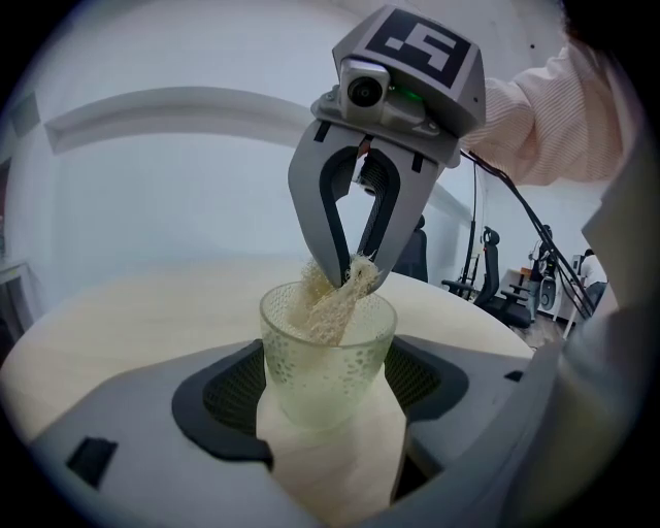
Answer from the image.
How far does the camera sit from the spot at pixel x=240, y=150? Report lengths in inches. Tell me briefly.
Measured from the camera, the spot at pixel x=240, y=150 is 21.4 in away.

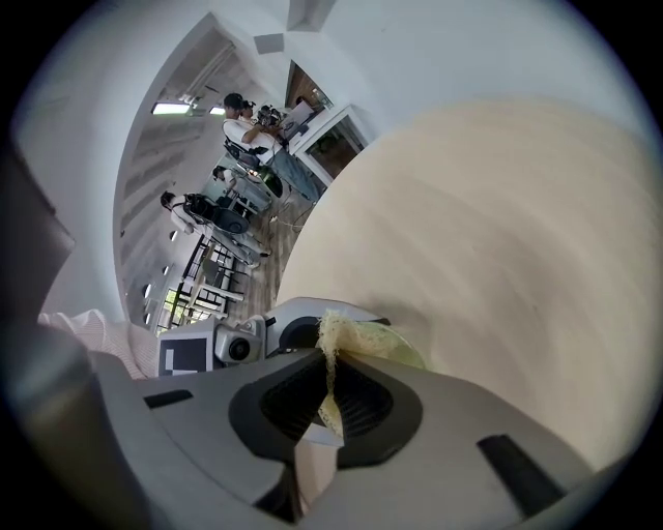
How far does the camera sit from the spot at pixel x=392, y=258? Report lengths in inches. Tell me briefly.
Measured from the camera, the spot at pixel x=392, y=258 is 8.1 in away.

